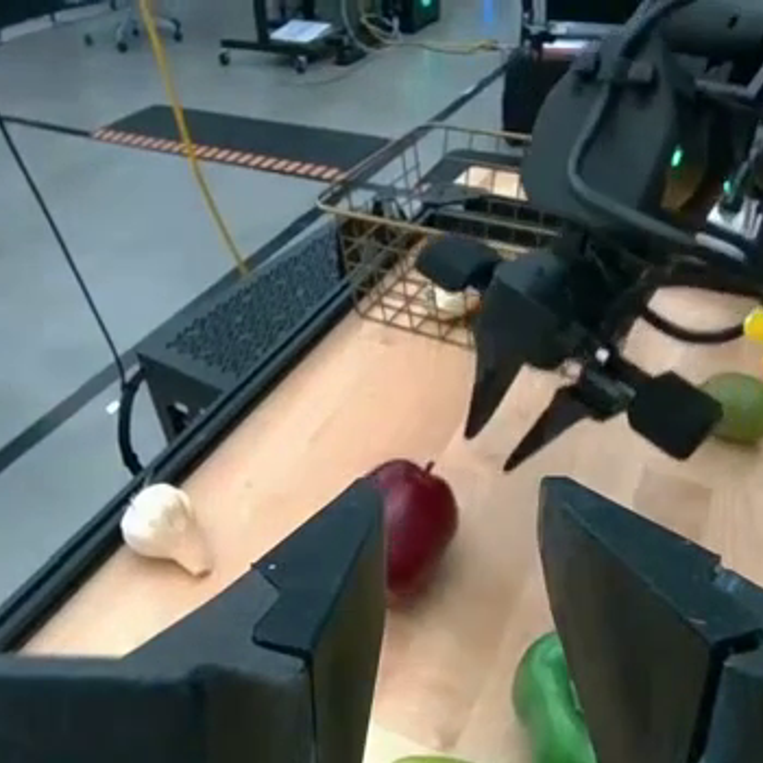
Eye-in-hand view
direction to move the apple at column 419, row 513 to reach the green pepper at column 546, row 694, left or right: right
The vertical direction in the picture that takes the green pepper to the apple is up.
